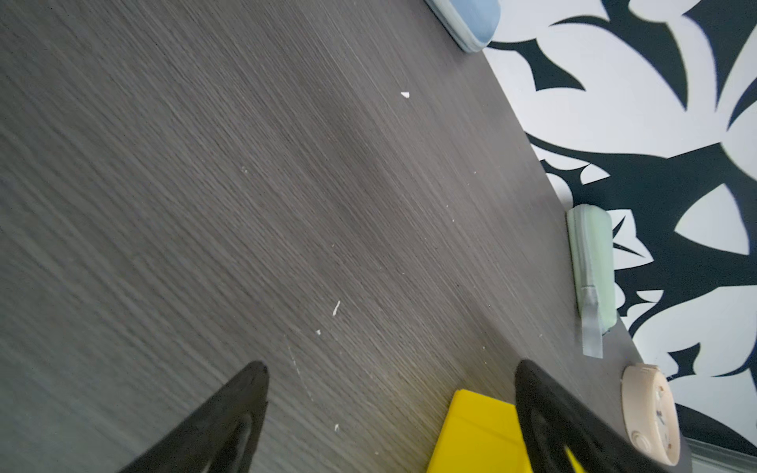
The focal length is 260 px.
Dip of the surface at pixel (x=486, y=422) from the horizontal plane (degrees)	86°
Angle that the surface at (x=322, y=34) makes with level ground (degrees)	0°
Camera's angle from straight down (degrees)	36°
